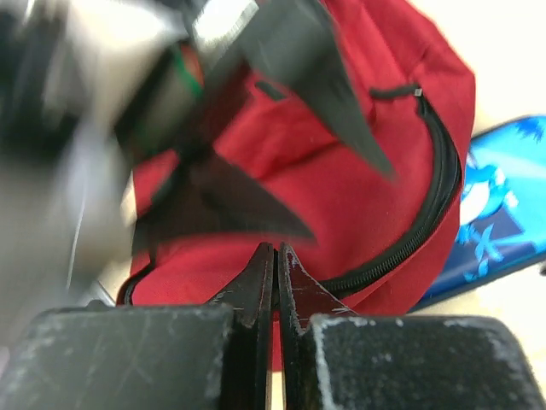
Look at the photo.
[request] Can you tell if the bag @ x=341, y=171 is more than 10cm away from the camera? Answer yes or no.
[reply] Yes.
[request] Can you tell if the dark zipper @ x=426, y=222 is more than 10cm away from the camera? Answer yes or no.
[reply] Yes.
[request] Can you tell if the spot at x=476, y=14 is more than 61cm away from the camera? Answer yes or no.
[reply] No.
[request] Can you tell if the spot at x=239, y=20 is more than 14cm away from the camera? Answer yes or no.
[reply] No.
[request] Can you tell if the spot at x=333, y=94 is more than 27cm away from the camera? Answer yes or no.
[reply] No.
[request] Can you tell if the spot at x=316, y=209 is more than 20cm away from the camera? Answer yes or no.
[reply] Yes.
